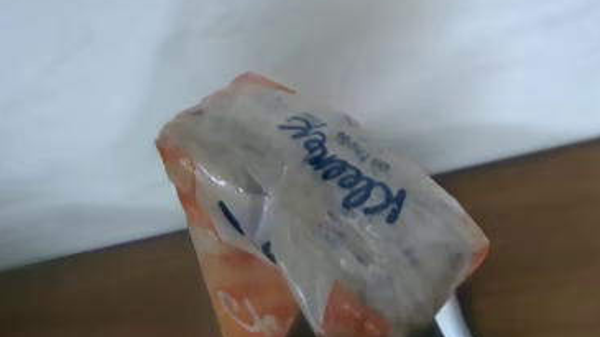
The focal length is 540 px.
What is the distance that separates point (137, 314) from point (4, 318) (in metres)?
0.229

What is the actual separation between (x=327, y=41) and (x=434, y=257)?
21.2 cm

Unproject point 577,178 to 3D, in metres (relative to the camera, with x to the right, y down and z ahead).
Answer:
(0.176, 0.007, 0.320)

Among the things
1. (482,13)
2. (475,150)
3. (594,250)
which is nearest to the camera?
(482,13)

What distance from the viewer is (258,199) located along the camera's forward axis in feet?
0.267

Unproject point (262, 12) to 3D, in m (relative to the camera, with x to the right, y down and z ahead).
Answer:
(-0.018, -0.075, 0.255)

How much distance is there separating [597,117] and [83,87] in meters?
0.313

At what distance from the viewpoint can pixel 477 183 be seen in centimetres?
36.2

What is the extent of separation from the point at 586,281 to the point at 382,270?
0.278 meters

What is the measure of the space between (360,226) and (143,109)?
297 millimetres

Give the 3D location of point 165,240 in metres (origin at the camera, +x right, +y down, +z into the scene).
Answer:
(-0.127, 0.069, 0.539)

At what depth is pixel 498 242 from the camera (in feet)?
1.109

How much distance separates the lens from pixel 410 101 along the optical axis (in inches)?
12.55

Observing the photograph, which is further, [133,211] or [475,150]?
[133,211]

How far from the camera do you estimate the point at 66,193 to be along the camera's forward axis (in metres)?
0.491

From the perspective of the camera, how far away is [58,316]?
59.4cm

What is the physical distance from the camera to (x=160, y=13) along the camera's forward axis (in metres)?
0.260

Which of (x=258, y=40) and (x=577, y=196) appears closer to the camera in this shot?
(x=258, y=40)

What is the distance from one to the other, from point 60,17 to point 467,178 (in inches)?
10.52

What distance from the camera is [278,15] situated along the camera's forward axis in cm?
25.6

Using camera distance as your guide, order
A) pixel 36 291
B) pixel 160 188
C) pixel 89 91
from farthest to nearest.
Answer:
pixel 36 291 → pixel 160 188 → pixel 89 91

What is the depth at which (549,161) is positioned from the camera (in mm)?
335

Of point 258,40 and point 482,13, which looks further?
point 258,40
